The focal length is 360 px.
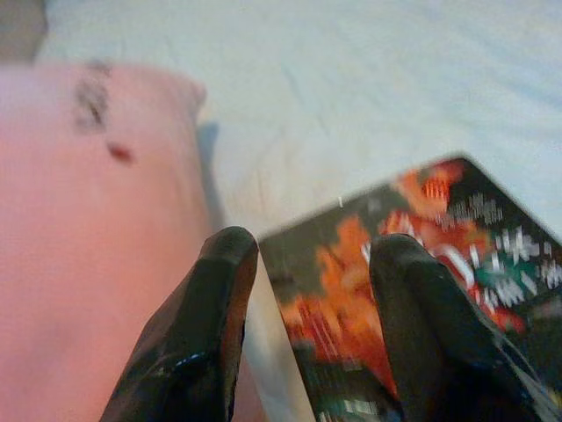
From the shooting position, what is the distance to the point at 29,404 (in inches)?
3.53

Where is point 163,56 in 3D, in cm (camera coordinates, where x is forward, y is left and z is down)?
(48.1, 16.2, -21.2)

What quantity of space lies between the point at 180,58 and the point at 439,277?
477 millimetres

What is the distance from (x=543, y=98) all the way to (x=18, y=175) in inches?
13.37

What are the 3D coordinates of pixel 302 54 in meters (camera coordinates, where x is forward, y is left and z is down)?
(0.404, -0.022, -0.180)

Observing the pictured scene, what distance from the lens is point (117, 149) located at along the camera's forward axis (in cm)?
16.2

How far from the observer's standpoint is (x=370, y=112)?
30.7cm

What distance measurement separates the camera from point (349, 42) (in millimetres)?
398

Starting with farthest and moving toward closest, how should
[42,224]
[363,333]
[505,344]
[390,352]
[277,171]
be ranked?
[277,171], [363,333], [42,224], [390,352], [505,344]

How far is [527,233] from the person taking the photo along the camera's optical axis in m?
0.188

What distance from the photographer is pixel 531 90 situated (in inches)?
11.08

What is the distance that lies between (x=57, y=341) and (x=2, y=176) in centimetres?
7.7

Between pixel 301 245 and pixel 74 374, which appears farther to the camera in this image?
pixel 301 245

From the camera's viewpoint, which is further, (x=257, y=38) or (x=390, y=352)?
(x=257, y=38)

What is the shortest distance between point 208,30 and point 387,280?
1.714 feet

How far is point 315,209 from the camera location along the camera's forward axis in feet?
0.798

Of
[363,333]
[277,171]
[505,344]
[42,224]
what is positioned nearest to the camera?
[505,344]

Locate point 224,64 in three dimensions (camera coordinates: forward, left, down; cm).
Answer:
(42.5, 7.1, -17.7)

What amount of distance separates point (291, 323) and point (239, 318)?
11.5 centimetres

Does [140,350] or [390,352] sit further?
[390,352]

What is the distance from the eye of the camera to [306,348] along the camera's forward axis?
17.7 centimetres

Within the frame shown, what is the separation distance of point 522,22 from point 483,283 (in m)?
0.312

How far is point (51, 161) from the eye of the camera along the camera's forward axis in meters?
0.146
